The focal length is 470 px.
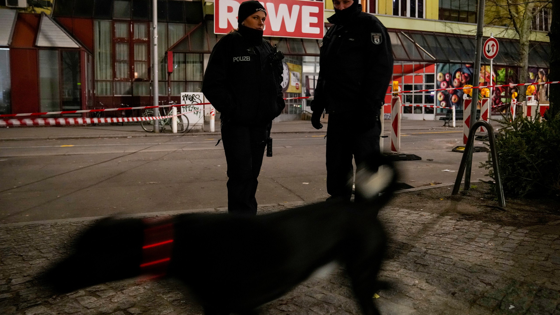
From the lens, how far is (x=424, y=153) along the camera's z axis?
409 inches

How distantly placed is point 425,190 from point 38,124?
629 inches

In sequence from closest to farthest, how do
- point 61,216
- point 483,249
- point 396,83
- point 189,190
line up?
point 483,249, point 61,216, point 189,190, point 396,83

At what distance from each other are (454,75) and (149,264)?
28.7 m

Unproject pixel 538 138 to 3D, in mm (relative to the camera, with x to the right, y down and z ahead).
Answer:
(2805, -210, 5043)

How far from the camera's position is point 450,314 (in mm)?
2525

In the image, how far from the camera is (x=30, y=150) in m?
10.8

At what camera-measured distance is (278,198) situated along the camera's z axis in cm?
570

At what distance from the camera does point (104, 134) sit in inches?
587

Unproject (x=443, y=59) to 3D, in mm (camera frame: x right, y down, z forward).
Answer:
(9321, -5597, 26500)

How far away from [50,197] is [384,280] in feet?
14.7

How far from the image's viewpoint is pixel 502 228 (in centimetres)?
407

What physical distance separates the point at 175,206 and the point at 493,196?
3.59 m

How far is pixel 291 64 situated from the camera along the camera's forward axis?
24.5m

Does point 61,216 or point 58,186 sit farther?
point 58,186

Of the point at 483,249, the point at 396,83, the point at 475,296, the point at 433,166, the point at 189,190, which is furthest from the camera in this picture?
the point at 396,83

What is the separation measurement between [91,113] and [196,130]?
709cm

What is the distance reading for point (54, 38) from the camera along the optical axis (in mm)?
19141

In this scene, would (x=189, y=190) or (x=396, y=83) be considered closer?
(x=189, y=190)

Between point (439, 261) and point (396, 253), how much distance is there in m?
0.30

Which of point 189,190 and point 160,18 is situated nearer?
point 189,190

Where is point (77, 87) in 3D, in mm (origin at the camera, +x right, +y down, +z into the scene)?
(-8672, -2991, 19984)

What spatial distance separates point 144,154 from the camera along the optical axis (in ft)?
32.8
